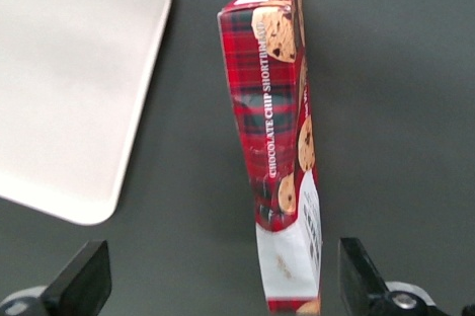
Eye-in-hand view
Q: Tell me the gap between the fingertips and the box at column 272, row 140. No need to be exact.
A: 0.08 meters
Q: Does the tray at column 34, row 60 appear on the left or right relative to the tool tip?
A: left
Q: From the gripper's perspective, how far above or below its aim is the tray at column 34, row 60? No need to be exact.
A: up 0.07 meters
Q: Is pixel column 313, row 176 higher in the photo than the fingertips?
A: yes
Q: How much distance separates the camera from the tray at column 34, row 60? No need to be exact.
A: 0.32 meters
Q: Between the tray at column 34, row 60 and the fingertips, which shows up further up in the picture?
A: the tray at column 34, row 60
